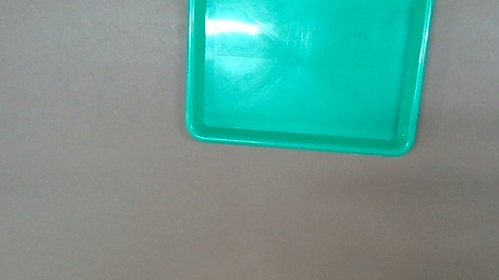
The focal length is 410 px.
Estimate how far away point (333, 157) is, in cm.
63.5
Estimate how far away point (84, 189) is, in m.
0.644
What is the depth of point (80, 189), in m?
0.644
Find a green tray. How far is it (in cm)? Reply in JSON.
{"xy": [308, 54], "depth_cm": 60.2}
